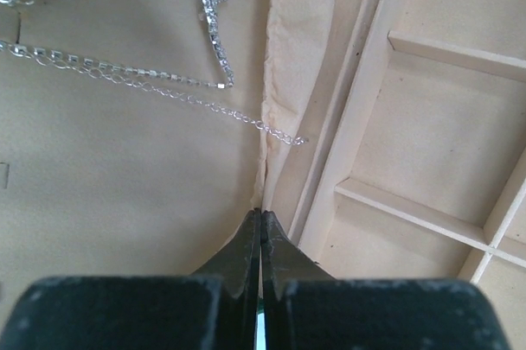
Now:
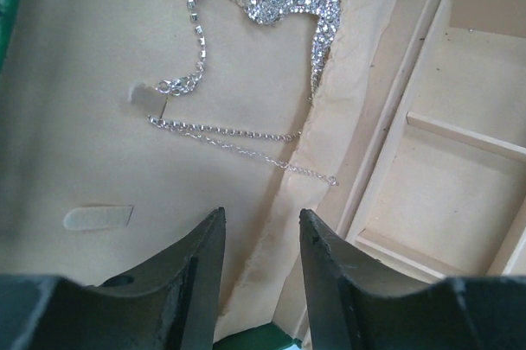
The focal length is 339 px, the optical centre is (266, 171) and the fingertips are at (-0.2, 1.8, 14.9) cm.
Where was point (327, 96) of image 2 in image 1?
[284, 20]
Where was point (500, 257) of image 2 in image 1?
[502, 202]
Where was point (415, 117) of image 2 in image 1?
[400, 37]
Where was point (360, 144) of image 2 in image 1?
[329, 76]
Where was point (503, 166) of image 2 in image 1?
[508, 91]
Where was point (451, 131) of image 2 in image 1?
[445, 52]
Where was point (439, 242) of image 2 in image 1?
[433, 188]
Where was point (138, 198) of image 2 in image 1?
[14, 155]
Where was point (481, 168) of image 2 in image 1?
[481, 96]
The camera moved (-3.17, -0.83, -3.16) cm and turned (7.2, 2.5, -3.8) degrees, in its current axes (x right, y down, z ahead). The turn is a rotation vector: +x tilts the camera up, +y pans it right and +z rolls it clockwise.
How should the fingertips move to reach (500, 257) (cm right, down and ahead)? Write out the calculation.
In image 1: (502, 202)
Lens distortion: small
Corrected for the turn = (502, 202) rotated by (-7.2, -2.5, 3.8) degrees = (482, 259)
Shift in x = 482 - 500 = -18 px
Pixels from centre = 482 - 266 = 216 px
Depth = (focal length · move right - pixels from centre · move ahead) / shift = (339 · (-3.17) - 216 · (-3.16)) / (-18) = (-1074.63 - (-682.56)) / (-18) = -392.07 / (-18) = 21.8 cm
Right of the camera ≈ 15.3 cm
Down from the camera ≈ 5.7 cm
From the fingertips = (right, down, depth) - fingertips = (15.3, 5.7, 21.8) - (-0.2, 1.8, 14.9) = (15.5, 3.9, 6.9) cm
Would the fingertips close on that exact spot? no
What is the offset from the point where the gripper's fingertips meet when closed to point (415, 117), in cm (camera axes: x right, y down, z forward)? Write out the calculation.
In image 1: (400, 37)
Lens distortion: small
Corrected for the turn = (400, 37) rotated by (-7.2, -2.5, 3.8) degrees = (385, 94)
Shift in x = 385 - 415 = -30 px
Pixels from centre = 385 - 266 = 119 px
Depth = (focal length · move right - pixels from centre · move ahead) / shift = (339 · (-3.17) - 119 · (-3.16)) / (-30) = (-1074.63 - (-376.04)) / (-30) = -698.59 / (-30) = 23.3 cm
Right of the camera = (x - centre x) · depth / focal length = (415 - 266) · 23.3 / 339 = 10.2 cm
Down from the camera = (y - centre y) · depth / focal length = (117 - 171) · 23.3 / 339 = -3.7 cm
From the fingertips = (right, down, depth) - fingertips = (10.2, -3.7, 23.3) - (-0.2, 1.8, 14.9) = (10.4, -5.5, 8.4) cm
Would the fingertips close on that exact spot? no
